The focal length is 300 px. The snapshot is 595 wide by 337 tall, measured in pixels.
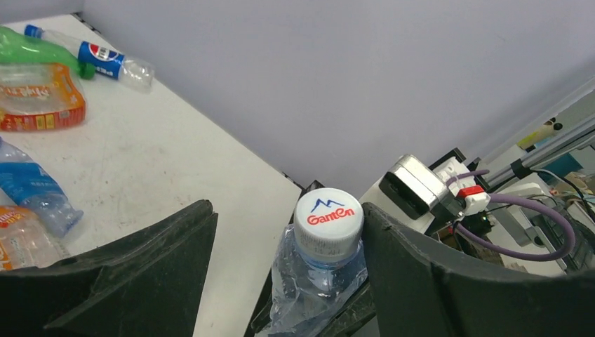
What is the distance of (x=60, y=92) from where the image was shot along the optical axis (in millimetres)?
511

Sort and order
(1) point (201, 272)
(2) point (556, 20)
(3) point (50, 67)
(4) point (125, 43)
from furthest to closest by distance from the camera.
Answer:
(4) point (125, 43) > (2) point (556, 20) > (3) point (50, 67) > (1) point (201, 272)

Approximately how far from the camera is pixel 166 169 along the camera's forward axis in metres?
0.606

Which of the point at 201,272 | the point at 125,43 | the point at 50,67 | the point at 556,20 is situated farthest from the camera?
the point at 125,43

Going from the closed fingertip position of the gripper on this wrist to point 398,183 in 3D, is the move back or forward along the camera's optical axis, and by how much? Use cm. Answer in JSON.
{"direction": "forward", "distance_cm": 8.2}

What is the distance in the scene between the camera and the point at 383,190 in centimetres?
25.3

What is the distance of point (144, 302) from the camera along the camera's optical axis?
83 millimetres

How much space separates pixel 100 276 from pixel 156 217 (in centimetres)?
51.5

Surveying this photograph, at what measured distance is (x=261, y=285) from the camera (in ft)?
1.897

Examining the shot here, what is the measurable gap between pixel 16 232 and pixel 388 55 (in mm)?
705

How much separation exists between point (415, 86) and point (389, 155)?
18.5 centimetres

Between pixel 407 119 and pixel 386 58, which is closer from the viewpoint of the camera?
pixel 386 58

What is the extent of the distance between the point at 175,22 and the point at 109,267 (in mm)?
784

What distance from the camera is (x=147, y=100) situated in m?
0.685

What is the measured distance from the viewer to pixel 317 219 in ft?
0.450

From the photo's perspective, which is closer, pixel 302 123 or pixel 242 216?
pixel 242 216

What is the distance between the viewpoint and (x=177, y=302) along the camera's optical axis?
4.10 inches

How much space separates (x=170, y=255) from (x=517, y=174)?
2.559 feet

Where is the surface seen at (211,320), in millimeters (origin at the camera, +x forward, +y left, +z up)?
(486, 136, -239)

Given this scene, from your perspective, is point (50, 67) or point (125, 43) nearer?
point (50, 67)

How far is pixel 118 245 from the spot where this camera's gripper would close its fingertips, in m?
0.077

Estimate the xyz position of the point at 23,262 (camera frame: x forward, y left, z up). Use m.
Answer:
(0.339, 0.308, -0.102)

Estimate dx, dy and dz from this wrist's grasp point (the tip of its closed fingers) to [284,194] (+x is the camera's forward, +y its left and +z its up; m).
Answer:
(0.623, 0.024, -0.040)

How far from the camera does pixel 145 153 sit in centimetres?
60.0

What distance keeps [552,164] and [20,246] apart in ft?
3.009

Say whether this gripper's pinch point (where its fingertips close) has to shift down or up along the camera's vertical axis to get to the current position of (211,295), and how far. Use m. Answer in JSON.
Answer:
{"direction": "down", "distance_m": 0.191}

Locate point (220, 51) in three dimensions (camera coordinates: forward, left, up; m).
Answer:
(0.727, 0.181, 0.290)
